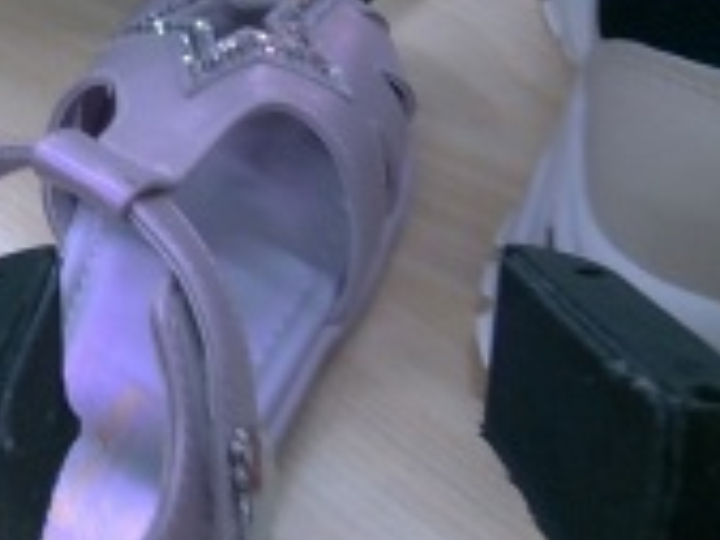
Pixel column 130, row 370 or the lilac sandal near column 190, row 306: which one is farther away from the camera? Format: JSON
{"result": "pixel column 130, row 370"}

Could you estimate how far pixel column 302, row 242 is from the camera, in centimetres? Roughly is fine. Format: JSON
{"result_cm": 19}

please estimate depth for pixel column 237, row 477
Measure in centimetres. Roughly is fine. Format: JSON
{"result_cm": 12}

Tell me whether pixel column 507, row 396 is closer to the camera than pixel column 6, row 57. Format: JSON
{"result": true}

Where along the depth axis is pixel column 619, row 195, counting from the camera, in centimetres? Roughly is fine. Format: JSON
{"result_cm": 15}

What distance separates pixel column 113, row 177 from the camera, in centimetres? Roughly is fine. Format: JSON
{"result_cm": 13}

